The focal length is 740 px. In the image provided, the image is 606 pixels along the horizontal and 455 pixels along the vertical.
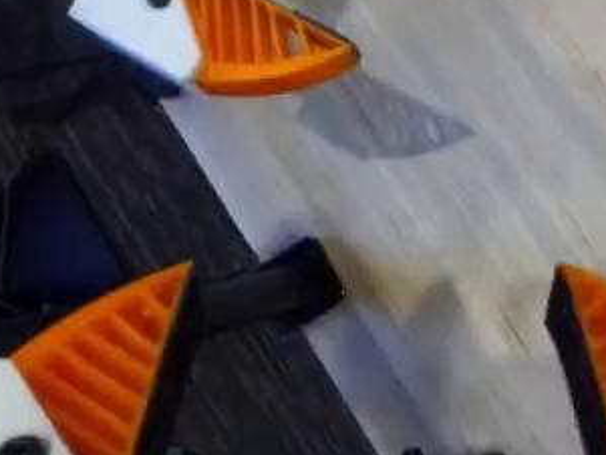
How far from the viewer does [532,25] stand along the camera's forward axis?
15.91 inches

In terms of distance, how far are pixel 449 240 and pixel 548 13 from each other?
137 mm

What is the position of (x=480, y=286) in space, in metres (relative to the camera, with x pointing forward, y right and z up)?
(0.418, 0.103, -0.034)

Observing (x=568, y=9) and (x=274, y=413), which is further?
(x=274, y=413)

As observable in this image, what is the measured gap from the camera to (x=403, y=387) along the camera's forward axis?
0.437m

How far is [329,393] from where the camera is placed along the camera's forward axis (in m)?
1.336

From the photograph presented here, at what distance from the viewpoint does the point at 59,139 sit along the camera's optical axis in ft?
5.088

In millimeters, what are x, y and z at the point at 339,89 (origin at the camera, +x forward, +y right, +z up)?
(449, 23, 83)

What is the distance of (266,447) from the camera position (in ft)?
4.545

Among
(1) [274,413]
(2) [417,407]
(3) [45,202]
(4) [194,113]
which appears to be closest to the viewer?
(2) [417,407]

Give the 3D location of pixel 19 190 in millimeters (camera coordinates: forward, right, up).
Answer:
(1585, -583, 75)

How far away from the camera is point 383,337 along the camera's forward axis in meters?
0.442

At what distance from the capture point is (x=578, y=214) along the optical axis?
39.7cm

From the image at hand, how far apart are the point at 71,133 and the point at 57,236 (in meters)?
0.210

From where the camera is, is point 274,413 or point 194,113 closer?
point 194,113

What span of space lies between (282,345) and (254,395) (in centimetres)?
11.5

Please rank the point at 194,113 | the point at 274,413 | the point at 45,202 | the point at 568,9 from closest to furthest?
the point at 568,9 < the point at 194,113 < the point at 274,413 < the point at 45,202

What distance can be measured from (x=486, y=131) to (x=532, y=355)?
0.428 ft

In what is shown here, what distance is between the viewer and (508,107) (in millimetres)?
410

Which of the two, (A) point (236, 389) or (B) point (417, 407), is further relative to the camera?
(A) point (236, 389)

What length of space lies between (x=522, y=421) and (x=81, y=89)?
4.296ft

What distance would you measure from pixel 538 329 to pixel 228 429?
109.6 cm

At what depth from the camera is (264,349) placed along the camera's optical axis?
4.528 ft
